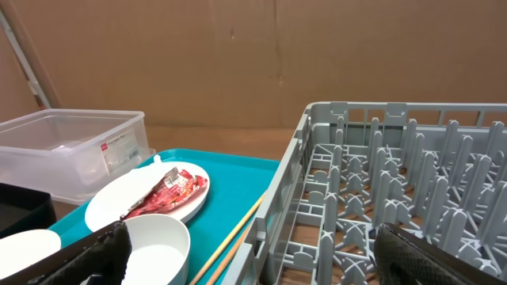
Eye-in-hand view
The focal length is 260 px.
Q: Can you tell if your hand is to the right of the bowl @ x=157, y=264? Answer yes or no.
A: Yes.
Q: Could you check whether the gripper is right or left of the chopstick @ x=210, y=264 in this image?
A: Right.
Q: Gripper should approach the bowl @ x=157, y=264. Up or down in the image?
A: Down.
